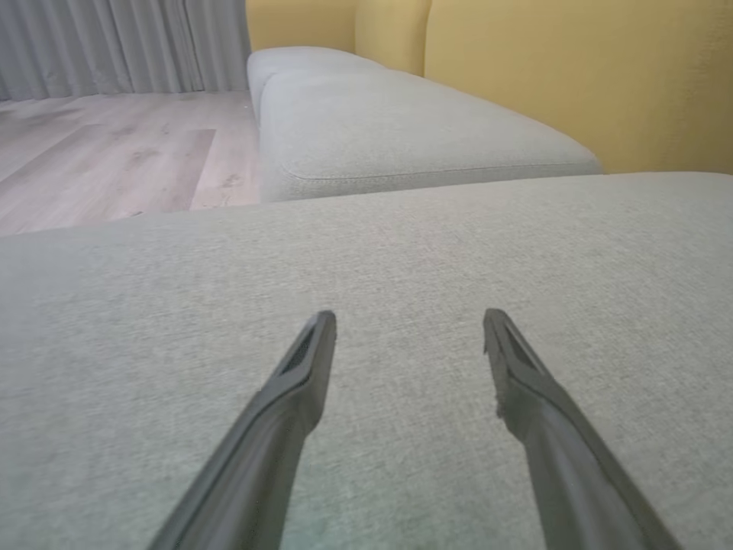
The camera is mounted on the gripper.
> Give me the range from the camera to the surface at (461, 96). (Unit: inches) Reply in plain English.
The range from the camera to the surface at (461, 96) is 34.4 inches.
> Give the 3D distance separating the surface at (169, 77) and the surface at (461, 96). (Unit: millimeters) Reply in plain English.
The surface at (169, 77) and the surface at (461, 96) are 2928 millimeters apart.
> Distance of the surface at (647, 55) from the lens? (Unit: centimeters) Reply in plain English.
The surface at (647, 55) appears at a camera distance of 55.8 centimeters.
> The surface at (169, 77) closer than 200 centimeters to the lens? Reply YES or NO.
NO
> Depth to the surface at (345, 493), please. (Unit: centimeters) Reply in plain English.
The surface at (345, 493) sits 11.4 centimeters from the camera.
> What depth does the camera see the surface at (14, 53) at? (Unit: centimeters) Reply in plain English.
The surface at (14, 53) has a depth from the camera of 273.0 centimeters.
